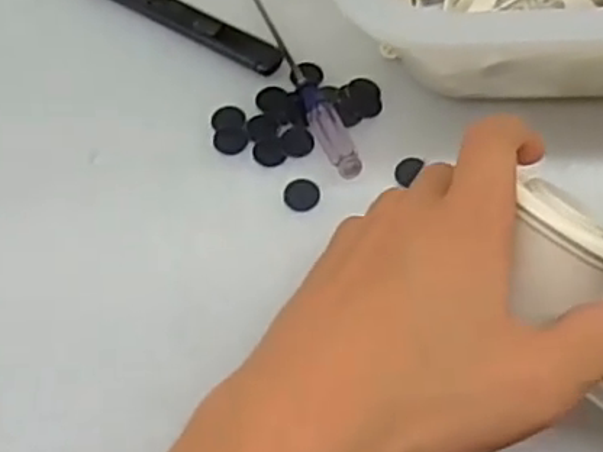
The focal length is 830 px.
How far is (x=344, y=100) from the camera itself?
0.366m

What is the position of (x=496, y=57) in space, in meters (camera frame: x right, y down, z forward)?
(0.077, -0.067, 0.324)

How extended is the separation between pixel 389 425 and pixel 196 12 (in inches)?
9.33

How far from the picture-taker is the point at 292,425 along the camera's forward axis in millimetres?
219

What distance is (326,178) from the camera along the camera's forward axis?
1.156 feet

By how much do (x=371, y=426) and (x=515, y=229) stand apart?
79mm

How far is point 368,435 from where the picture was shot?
220 millimetres

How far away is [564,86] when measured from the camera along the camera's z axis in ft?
1.131

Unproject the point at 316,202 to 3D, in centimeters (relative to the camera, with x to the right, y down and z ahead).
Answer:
(0.6, -1.0, 34.8)

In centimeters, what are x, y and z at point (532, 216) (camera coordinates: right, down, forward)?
(7.2, -0.3, 25.9)

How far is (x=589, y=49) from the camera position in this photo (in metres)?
0.322

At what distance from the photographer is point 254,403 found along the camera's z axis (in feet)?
0.751

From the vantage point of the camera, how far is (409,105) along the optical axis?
36.8 centimetres

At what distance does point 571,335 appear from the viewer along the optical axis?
23.0cm

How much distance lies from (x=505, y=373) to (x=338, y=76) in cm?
18.9

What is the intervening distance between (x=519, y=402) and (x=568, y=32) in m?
0.159
